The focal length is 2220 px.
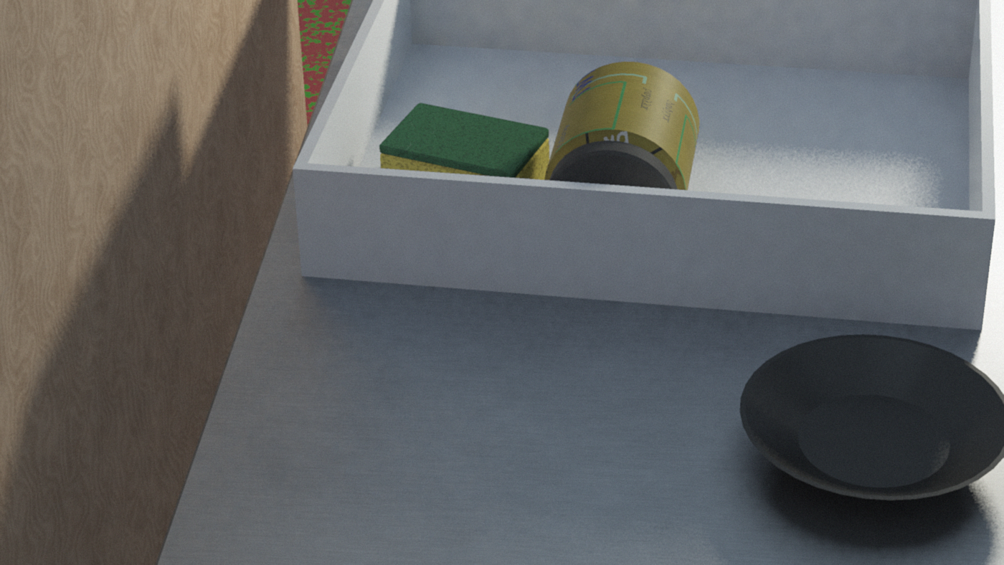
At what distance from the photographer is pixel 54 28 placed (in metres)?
1.22

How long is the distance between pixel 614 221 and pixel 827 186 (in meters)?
0.19

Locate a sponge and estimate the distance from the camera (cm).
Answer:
(465, 145), 138.0 cm

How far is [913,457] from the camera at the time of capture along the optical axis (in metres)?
1.17

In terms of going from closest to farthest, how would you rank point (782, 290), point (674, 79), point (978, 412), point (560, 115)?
1. point (978, 412)
2. point (782, 290)
3. point (674, 79)
4. point (560, 115)

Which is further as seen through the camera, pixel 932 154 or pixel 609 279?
pixel 932 154

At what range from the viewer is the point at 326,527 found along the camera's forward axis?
113.8 centimetres

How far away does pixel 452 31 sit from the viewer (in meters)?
1.55

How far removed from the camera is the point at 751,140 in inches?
56.93

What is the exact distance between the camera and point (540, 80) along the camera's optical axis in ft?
4.98

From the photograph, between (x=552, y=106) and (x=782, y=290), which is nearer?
(x=782, y=290)

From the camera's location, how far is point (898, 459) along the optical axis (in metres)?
1.17

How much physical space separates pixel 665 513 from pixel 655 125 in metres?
0.27

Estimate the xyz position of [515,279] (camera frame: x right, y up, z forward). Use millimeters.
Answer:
(8, 1, 1306)

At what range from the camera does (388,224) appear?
4.262ft

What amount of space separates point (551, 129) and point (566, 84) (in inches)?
2.43

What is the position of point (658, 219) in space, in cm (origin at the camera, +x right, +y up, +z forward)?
(8.9, 3.6, 126.5)

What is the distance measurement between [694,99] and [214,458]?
46.9 centimetres
